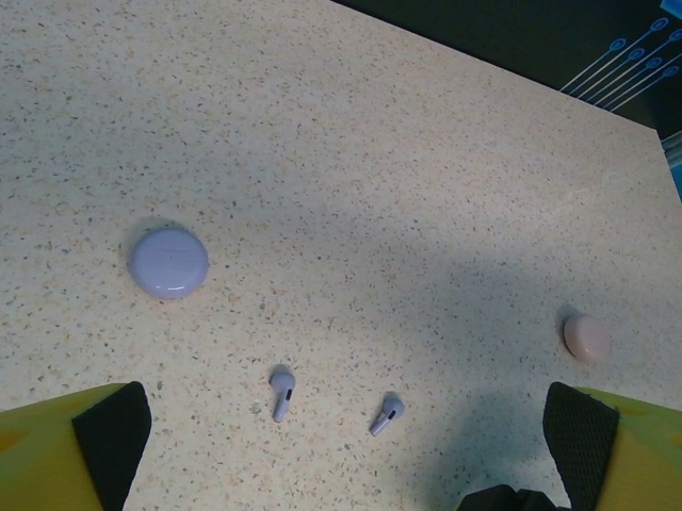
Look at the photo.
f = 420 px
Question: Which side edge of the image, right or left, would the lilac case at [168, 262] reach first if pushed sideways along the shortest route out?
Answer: left

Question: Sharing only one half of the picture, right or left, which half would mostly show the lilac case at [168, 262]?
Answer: left

